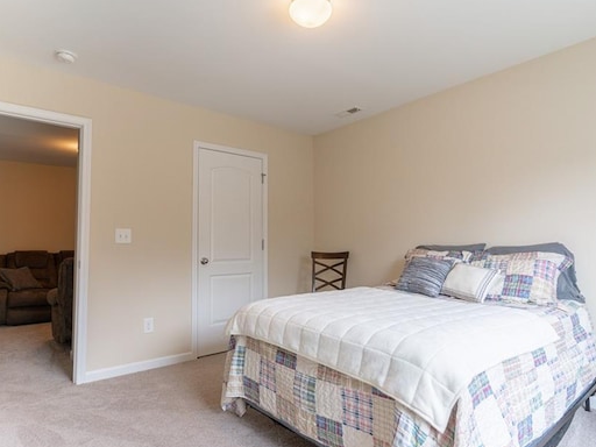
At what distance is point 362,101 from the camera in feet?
11.6

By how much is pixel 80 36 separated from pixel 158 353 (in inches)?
99.3

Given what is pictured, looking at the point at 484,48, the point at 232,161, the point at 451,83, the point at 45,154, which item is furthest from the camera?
the point at 45,154

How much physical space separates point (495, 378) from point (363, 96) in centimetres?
263

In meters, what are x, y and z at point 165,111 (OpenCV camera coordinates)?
(-1.21, -1.03, 3.47)

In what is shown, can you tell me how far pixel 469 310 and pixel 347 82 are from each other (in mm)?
2006

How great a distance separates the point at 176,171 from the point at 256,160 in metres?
0.95

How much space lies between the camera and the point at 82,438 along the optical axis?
6.70ft

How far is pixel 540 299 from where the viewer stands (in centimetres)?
225

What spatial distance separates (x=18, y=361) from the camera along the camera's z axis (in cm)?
340

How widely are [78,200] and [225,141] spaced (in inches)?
58.6

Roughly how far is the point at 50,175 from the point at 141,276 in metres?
4.15

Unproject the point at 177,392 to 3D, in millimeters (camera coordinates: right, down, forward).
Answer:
(-865, 1217, 2689)

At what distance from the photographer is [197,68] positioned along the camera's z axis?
284cm

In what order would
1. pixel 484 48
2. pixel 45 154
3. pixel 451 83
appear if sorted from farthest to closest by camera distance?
pixel 45 154, pixel 451 83, pixel 484 48

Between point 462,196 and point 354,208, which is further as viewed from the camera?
point 354,208

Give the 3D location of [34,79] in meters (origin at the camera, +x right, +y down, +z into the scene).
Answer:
(-1.95, -1.06, 2.79)

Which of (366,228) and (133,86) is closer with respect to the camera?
(133,86)

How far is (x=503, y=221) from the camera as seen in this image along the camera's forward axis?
2877mm

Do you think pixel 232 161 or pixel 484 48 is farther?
pixel 232 161

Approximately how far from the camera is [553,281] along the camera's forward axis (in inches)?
90.6

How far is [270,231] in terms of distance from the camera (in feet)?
13.9

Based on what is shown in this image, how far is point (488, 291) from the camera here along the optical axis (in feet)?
7.88
